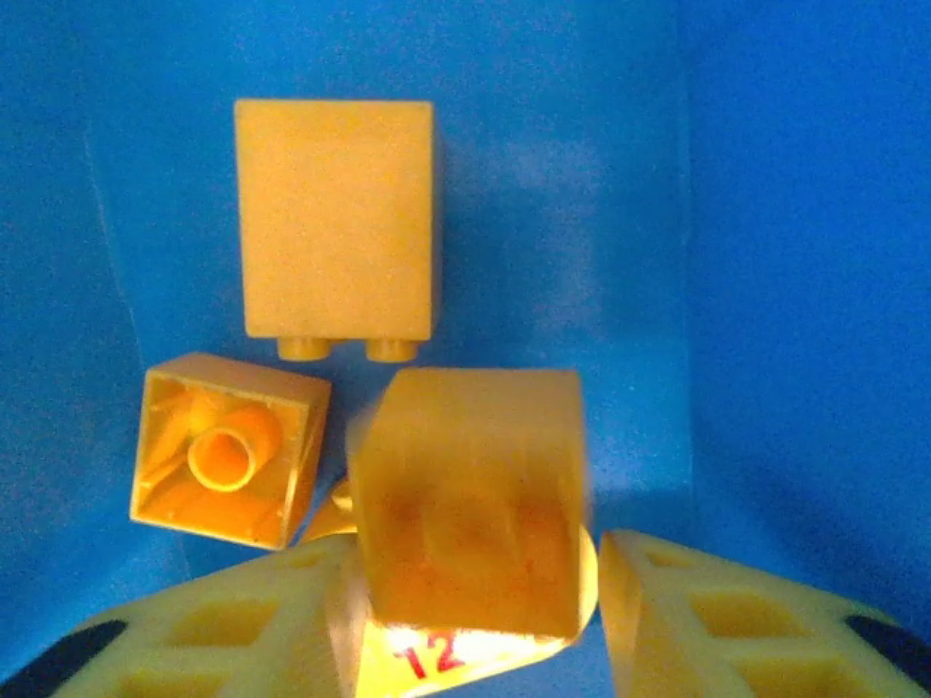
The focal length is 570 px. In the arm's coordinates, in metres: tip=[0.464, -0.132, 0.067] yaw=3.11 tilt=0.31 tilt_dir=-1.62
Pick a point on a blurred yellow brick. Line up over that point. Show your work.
Blurred yellow brick: pixel (469, 502)
Going straight down, the gripper lands at: (480, 564)
Gap right in the picture ≈ -0.002 m
Gap up in the picture ≈ 0.015 m
Picture right, in the arm's axes = (cos(yaw), sin(yaw)) = (cos(3.11), sin(3.11)) = (-1.000, 0.032)
Picture up, in the arm's axes = (-sin(yaw), cos(yaw)) = (-0.032, -1.000)
Move = gap right × picture right + gap up × picture up = -0.002 × (-1.000, 0.032) + 0.015 × (-0.032, -1.000) = (0.002, -0.015) m
Target = tip + move = (0.464, -0.132) + (0.002, -0.015) = (0.466, -0.147) m
Distance to move = √(0.002² + (-0.015)²) = 0.015 m
Lined up to begin with (within 0.02 m)? 0.015 < 0.02, so yes
